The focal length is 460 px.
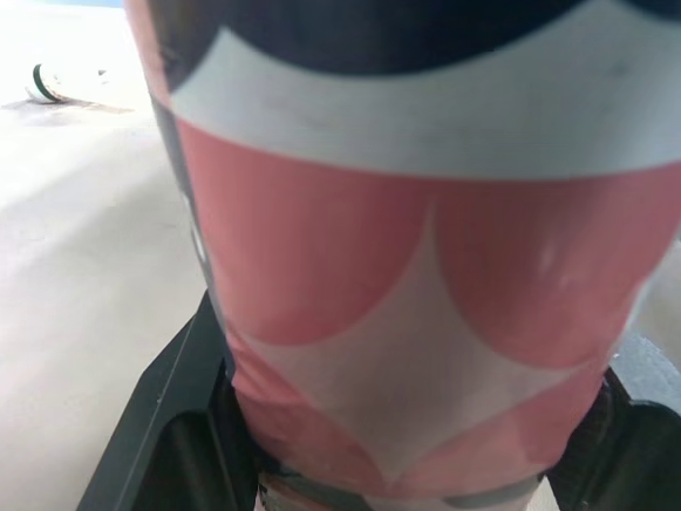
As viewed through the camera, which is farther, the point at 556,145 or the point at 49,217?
the point at 49,217

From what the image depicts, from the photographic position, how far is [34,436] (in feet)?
0.33

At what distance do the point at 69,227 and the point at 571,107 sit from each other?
0.19 meters

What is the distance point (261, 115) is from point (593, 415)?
0.06m

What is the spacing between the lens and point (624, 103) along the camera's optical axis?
0.04 m

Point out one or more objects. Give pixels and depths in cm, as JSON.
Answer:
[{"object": "tube", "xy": [426, 270], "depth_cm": 4.8}]

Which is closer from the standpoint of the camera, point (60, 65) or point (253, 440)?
point (253, 440)

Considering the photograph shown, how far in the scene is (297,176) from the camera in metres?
0.04

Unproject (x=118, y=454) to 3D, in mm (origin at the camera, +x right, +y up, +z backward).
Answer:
(-27, -24, -55)

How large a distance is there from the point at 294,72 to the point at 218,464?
5.0 cm

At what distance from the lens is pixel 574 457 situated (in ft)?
0.21

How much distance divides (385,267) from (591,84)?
0.081ft

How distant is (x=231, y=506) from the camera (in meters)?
0.06

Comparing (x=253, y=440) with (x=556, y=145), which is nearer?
(x=556, y=145)

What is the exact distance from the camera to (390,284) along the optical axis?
0.05 metres

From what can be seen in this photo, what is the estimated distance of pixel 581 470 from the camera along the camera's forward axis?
0.06m

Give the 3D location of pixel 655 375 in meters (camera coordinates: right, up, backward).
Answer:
(0.043, -0.016, -0.062)

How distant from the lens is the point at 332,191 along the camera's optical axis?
45 mm
